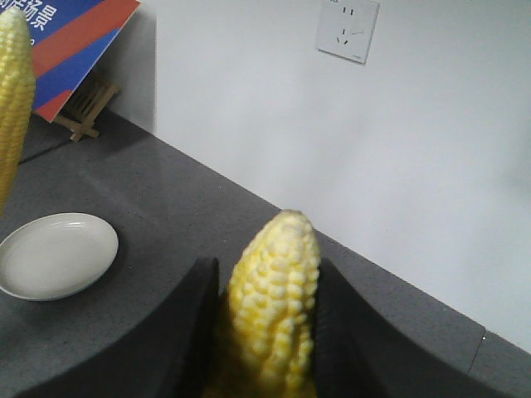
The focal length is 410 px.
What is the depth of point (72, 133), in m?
1.026
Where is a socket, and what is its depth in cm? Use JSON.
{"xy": [347, 21], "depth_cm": 62.5}
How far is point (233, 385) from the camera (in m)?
0.098
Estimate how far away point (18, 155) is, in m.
0.243
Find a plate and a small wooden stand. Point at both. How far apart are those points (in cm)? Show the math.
Plate: pixel (58, 253), depth: about 69.4 cm
Small wooden stand: pixel (93, 94), depth: about 105.2 cm
Difference in the image plane: about 36.1 cm
Depth difference = 105.2 - 69.4 = 35.8 cm
Total distance = sqrt(difference in the image plane^2 + depth difference^2) = sqrt(36.1^2 + 35.8^2) = 50.8 cm
